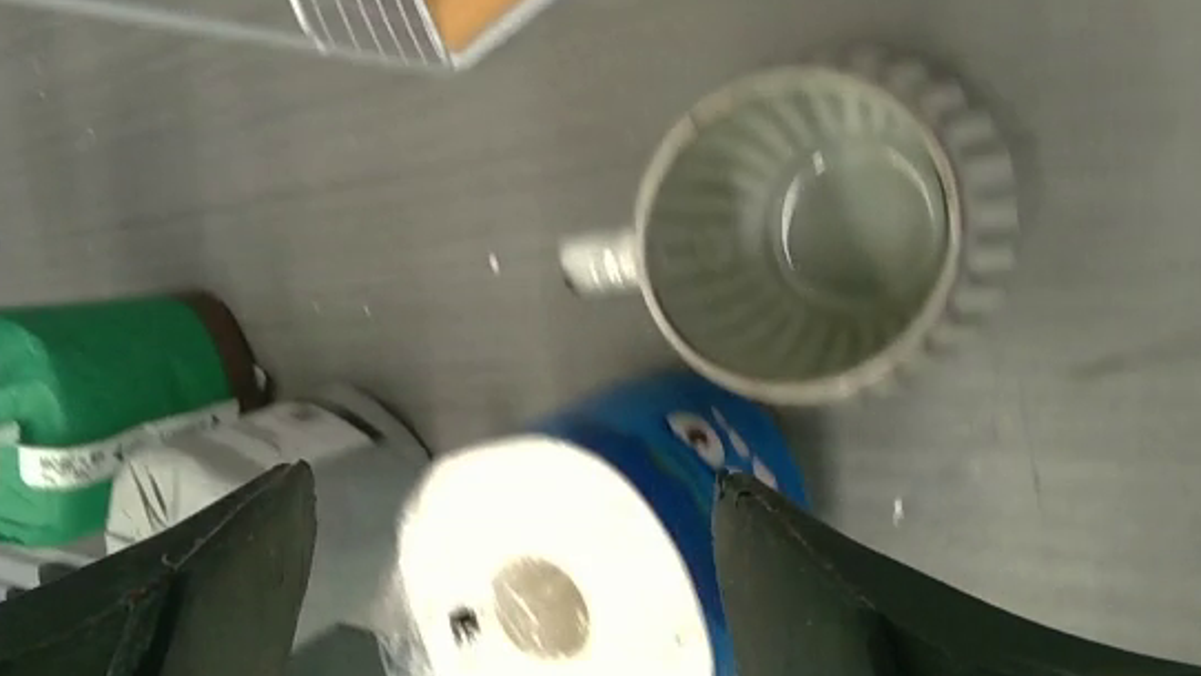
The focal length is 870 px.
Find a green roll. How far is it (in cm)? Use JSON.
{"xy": [49, 388], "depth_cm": 38.7}
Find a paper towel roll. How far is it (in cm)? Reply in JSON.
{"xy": [557, 637], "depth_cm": 25.6}
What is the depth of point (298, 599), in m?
0.129
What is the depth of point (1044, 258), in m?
0.258
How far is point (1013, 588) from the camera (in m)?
0.281
